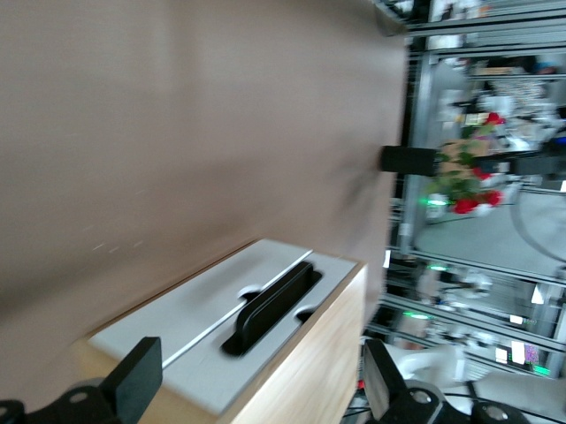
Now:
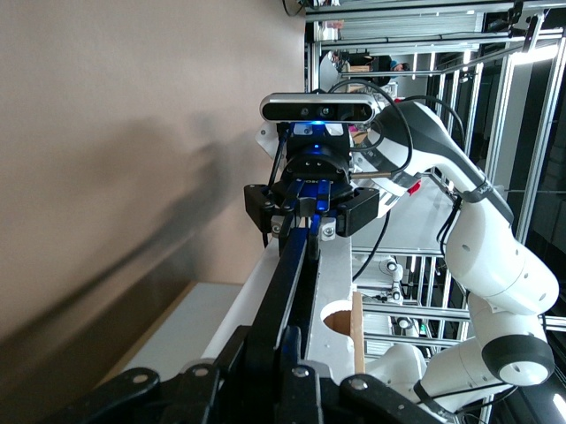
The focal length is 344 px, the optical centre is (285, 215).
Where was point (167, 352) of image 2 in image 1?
[233, 266]
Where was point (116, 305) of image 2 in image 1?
[210, 233]
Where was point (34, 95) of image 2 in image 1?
[186, 119]
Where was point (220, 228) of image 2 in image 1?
[289, 206]
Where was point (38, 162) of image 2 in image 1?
[183, 150]
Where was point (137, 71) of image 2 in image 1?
[239, 101]
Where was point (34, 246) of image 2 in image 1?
[176, 190]
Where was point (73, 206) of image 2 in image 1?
[196, 174]
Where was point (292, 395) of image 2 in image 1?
on the gripper
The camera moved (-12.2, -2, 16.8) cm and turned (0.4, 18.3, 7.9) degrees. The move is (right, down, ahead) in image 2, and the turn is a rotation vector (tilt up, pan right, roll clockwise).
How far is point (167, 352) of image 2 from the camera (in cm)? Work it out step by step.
Match in image 1: (233, 266)
Lens distortion: small
Corrected for the turn = (233, 266) rotated by (-0.4, -18.3, -7.9) degrees = (120, 289)
Disparity in y = 289 - 352 = -63 px
Pixels from centre = 289 - 215 = 74 px
Depth = (focal length * move down - pixels from centre * move ahead) / disparity = (344 * (-2) - 74 * 16.8) / (-63) = (-688 - 1243.2) / (-63) = -1931.2 / (-63) = 30.7 cm
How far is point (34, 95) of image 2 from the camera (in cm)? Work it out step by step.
Match in image 1: (186, 119)
Lens distortion: small
Corrected for the turn = (186, 119) rotated by (-0.4, -18.3, -7.9) degrees = (35, 131)
Disparity in y = 131 - 95 = 36 px
Pixels from centre = 131 - 215 = -84 px
Depth = (focal length * move down - pixels from centre * move ahead) / disparity = (344 * (-2) - (-84) * 16.8) / 36 = (-688 - (-1411.2)) / 36 = 723.2 / 36 = 20.1 cm
